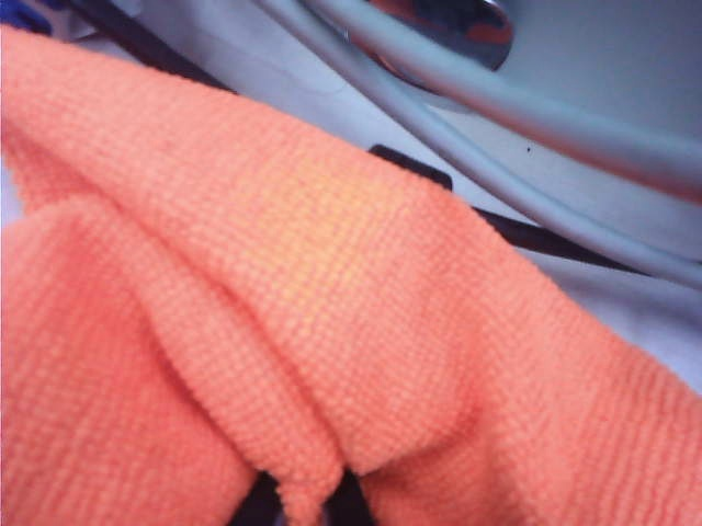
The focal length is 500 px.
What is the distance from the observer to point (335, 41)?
0.104 meters

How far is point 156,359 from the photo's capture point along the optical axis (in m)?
0.079

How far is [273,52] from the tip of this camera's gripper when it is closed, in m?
0.103

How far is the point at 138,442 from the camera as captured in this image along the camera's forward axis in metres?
0.071

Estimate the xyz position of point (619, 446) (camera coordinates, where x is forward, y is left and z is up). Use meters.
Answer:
(0.081, -0.042, -0.030)

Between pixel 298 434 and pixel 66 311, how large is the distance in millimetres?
38

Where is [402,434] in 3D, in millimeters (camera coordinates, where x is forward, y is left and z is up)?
(78, -7, -27)

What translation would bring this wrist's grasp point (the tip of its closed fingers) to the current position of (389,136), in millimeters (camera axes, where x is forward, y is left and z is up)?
(43, -18, 72)

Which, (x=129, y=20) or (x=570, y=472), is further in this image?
(x=129, y=20)

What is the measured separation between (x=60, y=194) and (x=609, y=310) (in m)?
0.137

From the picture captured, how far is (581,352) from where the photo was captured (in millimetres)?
90

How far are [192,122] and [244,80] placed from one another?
54 mm

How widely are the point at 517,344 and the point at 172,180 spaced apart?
0.202 feet

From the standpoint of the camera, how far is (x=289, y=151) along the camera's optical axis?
86mm

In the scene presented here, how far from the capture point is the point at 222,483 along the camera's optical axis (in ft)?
0.247

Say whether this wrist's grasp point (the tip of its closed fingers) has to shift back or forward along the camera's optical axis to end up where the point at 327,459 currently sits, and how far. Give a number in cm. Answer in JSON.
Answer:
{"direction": "back", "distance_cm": 1.9}

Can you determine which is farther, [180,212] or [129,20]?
[129,20]

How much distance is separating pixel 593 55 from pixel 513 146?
1.40 inches

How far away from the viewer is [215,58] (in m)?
0.131

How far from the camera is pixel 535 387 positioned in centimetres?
8.2

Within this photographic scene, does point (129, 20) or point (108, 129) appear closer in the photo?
point (108, 129)

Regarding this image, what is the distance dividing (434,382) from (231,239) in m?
0.039

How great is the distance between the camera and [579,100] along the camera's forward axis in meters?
0.145

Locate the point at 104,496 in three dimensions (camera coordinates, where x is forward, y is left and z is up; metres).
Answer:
(0.066, 0.033, -0.031)

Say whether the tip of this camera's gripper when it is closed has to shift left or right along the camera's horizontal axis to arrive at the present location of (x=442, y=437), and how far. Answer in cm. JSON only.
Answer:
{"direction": "right", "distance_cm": 2.3}
